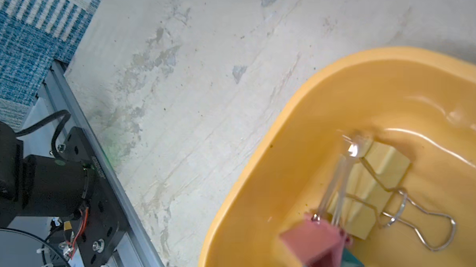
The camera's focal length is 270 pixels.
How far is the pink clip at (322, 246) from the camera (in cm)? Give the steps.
Actual size ≈ 2.7 cm
Edges: (304, 266), (340, 229)
Apparent size = √((340 - 304)² + (266 - 229)²) = 52 px
Depth = focal length × actual size / apparent size = 270 × 2.7 / 52 = 14.0 cm
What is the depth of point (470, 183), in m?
0.139
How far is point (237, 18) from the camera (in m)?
0.269
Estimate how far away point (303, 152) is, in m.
0.157
